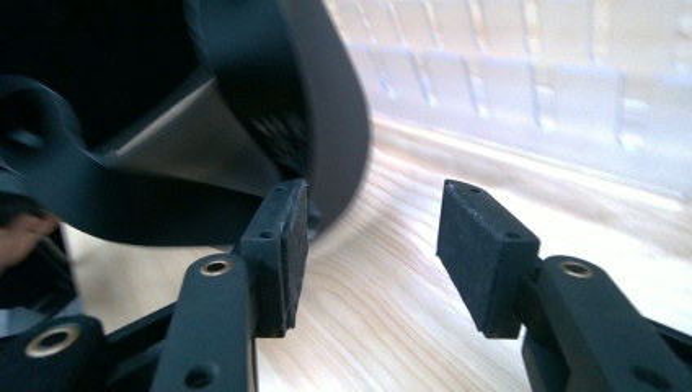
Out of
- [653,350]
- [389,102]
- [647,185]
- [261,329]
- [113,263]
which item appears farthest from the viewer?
[113,263]

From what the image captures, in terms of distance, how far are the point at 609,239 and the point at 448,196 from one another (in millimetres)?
125

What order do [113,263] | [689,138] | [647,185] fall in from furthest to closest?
1. [113,263]
2. [647,185]
3. [689,138]

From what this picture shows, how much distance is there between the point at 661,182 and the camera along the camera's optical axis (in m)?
0.181

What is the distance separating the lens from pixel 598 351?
0.052 m

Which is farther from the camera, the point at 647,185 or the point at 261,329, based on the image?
the point at 647,185

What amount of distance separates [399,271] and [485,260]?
0.132 meters

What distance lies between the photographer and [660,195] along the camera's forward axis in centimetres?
18.2

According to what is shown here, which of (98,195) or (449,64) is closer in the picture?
(98,195)

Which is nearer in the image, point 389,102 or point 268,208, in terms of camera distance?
point 268,208

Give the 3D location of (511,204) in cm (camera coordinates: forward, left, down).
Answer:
(21.0, -9.9, 0.6)

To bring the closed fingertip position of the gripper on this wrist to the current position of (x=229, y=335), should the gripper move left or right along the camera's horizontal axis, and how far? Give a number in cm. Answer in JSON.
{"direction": "left", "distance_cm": 2.7}

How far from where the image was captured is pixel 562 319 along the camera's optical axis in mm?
62

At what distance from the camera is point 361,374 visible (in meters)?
0.179

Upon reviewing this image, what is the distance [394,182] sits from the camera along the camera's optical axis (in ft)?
0.845

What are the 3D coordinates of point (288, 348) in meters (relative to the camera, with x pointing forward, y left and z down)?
(0.204, 0.033, 0.088)

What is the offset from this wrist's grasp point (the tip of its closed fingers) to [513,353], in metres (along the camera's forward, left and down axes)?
(0.048, -0.068, 0.065)

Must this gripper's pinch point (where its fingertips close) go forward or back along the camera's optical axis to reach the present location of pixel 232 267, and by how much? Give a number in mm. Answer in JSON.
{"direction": "back", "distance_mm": 40}

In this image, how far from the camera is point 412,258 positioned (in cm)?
21.2

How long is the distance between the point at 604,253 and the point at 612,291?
13.6 centimetres

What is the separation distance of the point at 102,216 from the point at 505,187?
21.0cm

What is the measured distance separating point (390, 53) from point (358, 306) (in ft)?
0.566

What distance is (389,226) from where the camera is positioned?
23.4cm

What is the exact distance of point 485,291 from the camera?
0.267ft

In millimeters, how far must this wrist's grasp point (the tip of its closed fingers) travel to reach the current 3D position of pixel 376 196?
144

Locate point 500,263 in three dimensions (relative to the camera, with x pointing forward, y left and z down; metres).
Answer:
(0.076, -0.033, 0.015)

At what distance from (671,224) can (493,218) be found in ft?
0.498
